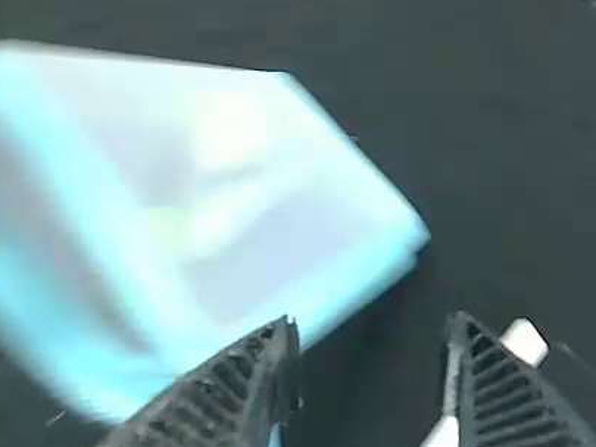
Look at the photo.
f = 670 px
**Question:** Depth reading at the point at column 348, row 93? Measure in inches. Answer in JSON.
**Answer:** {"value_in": 14.4}

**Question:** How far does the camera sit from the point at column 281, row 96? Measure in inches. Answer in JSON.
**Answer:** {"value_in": 13.8}

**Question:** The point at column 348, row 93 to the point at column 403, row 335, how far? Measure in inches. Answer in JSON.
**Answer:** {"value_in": 5.4}

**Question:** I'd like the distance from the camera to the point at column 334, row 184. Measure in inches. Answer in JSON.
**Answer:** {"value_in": 12.9}

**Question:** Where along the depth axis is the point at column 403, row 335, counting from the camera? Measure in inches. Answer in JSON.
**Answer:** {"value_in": 12.4}

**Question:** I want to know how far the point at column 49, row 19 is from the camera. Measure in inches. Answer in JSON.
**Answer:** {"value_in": 14.1}

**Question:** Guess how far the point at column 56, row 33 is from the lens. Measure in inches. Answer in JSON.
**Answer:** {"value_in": 14.0}

